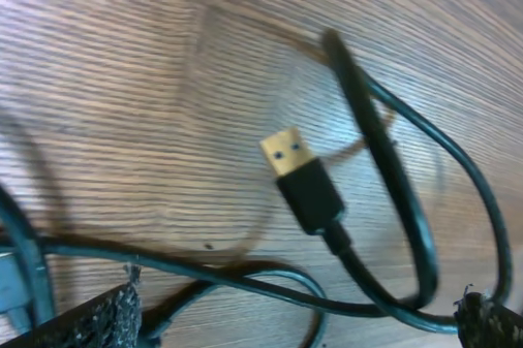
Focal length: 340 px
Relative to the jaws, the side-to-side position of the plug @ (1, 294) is 9.4 centimetres left.
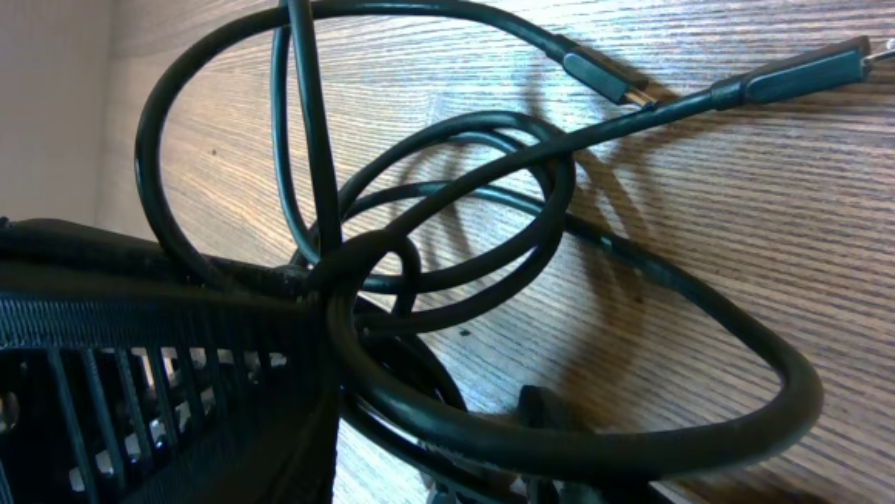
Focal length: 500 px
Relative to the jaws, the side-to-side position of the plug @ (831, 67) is 8.4 centimetres right.
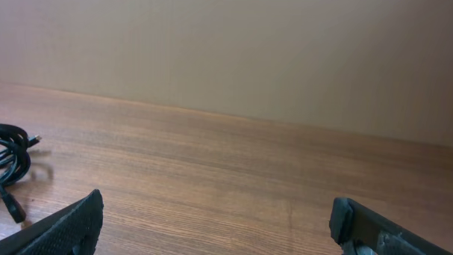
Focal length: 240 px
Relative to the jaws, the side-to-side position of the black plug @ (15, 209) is 24.3 centimetres left.
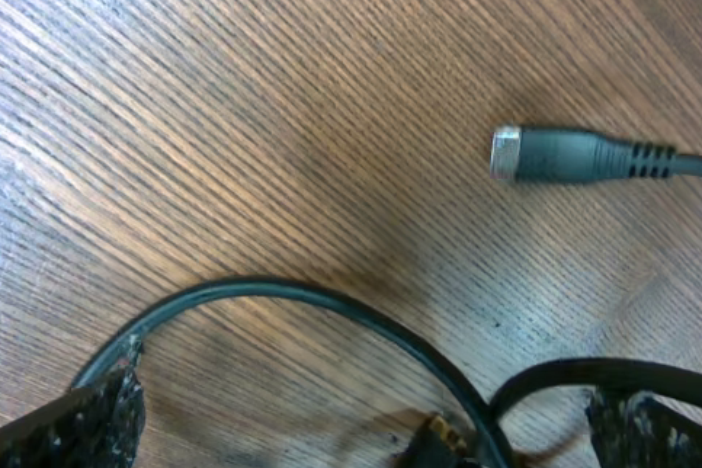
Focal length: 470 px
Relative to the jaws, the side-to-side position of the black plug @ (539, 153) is 4.7 centimetres right.
